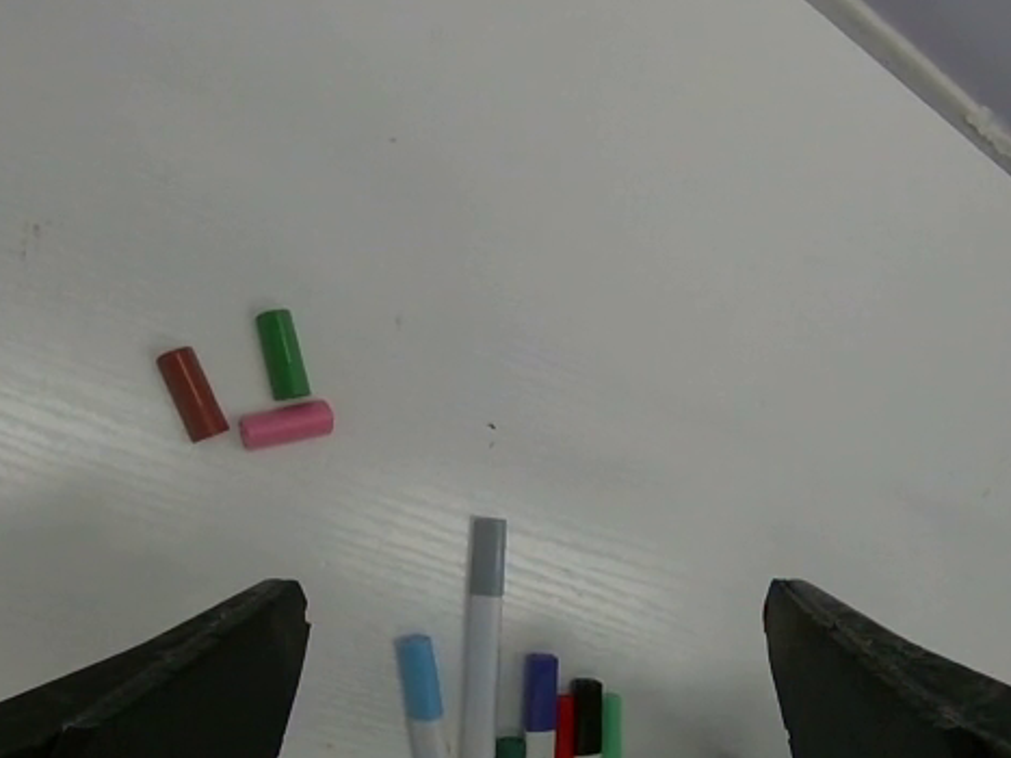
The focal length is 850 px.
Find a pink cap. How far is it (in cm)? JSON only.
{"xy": [297, 423], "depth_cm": 29.2}
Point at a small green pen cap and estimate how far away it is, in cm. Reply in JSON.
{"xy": [284, 360], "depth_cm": 29.0}
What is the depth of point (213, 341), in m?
0.285
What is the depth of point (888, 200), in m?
0.453
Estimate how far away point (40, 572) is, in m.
0.259
